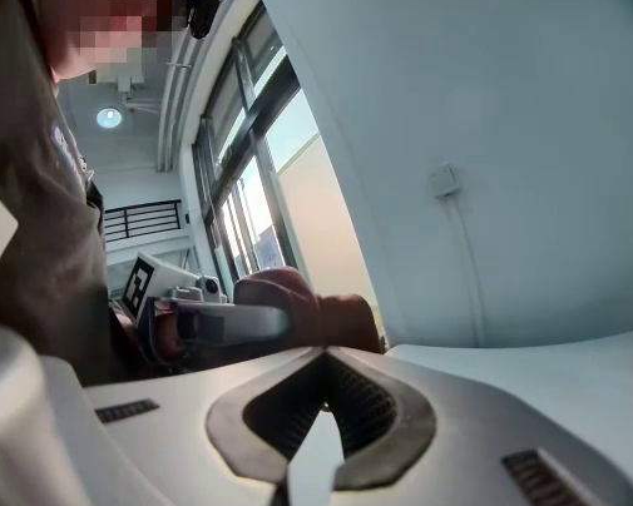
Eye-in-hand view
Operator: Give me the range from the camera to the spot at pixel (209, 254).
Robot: 348.8 cm
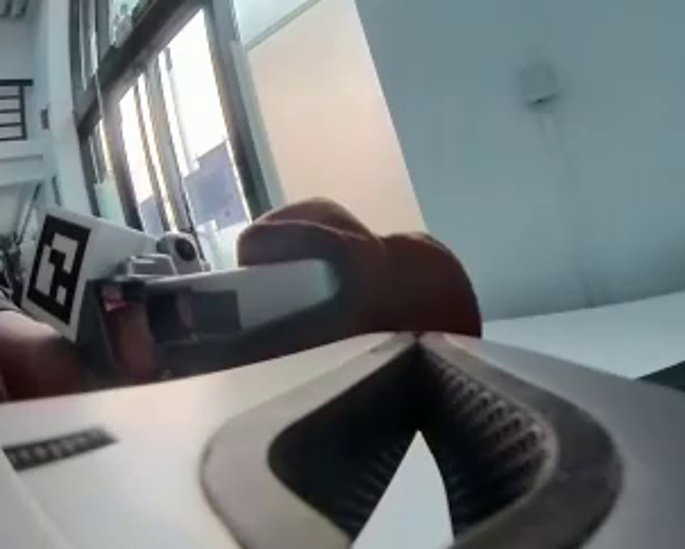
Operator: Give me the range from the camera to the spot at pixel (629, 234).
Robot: 59.5 cm
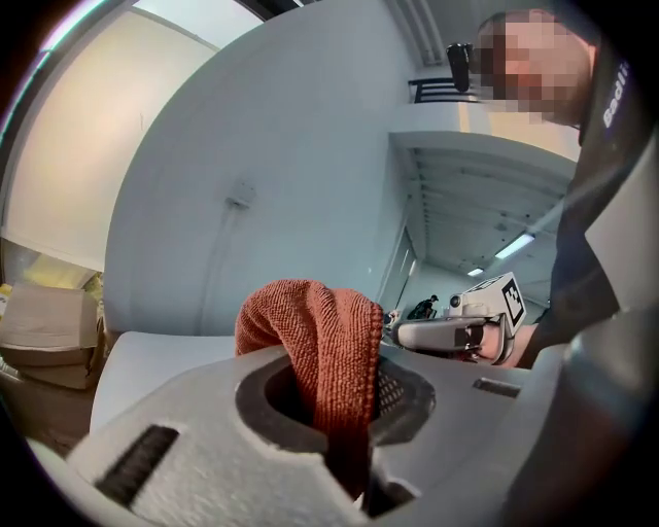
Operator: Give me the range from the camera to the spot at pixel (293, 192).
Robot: 64.3 cm
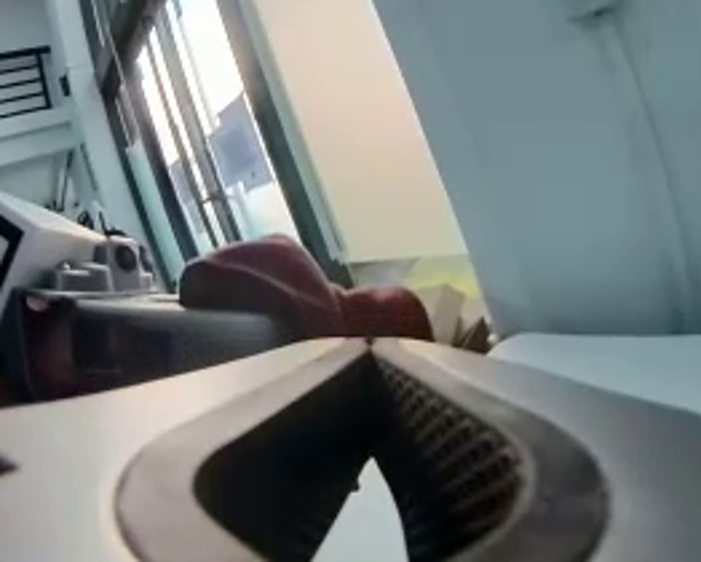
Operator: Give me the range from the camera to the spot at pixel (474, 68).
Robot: 58.4 cm
